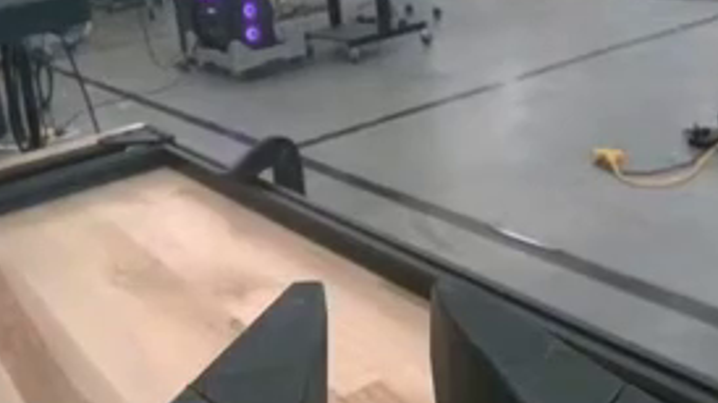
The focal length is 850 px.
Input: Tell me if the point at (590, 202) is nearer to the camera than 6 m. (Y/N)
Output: Y
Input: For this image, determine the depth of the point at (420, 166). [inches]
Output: 128.5 in
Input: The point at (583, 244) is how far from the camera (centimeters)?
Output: 254.7 cm
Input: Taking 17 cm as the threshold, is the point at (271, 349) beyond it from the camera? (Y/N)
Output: N
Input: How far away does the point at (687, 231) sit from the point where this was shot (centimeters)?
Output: 258.6 cm
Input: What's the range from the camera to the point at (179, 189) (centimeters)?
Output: 75.0 cm
